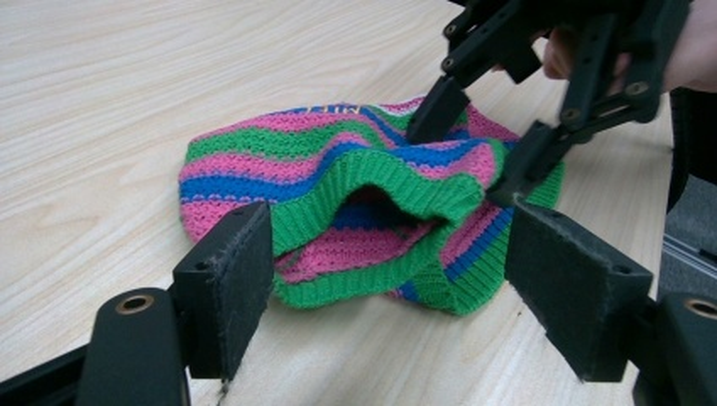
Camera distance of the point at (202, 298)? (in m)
0.066

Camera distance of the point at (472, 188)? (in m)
0.139

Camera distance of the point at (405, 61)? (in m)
0.325

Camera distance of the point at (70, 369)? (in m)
0.058

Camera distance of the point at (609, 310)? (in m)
0.065

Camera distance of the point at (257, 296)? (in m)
0.088

